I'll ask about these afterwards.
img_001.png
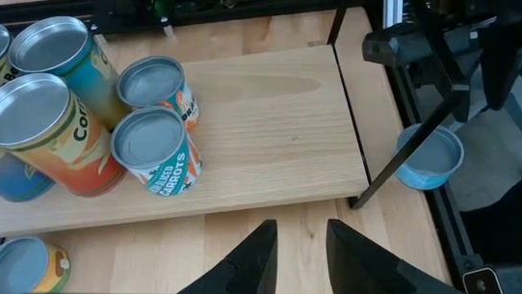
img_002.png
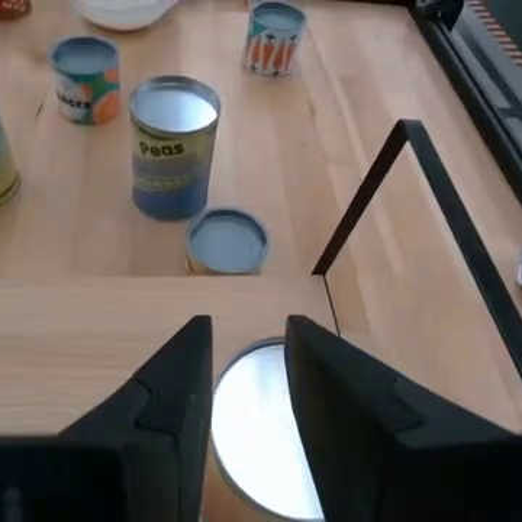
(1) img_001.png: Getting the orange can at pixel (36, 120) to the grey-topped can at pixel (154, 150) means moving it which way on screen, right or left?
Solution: right
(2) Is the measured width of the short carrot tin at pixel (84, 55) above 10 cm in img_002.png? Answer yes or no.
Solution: no
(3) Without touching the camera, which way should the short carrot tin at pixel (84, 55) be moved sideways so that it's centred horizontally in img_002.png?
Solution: right
